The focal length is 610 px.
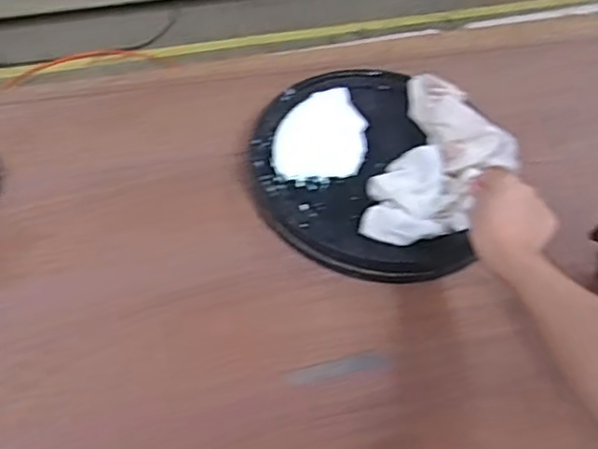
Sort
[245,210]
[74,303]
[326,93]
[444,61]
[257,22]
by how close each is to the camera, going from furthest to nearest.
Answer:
[257,22], [444,61], [326,93], [245,210], [74,303]

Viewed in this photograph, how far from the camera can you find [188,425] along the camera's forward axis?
1.865 feet

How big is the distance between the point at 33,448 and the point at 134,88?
0.499m

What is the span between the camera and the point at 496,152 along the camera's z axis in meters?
0.724

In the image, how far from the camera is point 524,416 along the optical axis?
568mm

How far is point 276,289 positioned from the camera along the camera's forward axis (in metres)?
0.656

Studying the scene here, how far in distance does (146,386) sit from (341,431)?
0.190m

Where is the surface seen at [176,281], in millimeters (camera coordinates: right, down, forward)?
(-132, 62, 663)

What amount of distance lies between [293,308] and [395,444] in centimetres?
17.1

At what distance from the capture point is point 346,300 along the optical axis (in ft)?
2.112

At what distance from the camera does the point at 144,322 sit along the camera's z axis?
631 millimetres

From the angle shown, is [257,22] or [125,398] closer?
[125,398]

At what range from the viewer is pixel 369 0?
2.639 meters

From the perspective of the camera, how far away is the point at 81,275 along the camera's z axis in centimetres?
65.5

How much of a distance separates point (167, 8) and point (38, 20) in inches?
18.01

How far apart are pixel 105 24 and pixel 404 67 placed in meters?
1.515

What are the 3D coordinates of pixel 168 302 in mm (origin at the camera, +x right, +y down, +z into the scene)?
(-138, 82, 648)

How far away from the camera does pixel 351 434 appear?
55.9cm

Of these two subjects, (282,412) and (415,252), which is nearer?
(282,412)

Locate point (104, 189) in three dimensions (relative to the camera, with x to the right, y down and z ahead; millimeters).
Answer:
(-234, -42, 739)

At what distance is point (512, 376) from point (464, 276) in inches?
4.73

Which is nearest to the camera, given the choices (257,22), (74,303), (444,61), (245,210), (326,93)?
(74,303)

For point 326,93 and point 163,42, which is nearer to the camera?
point 326,93
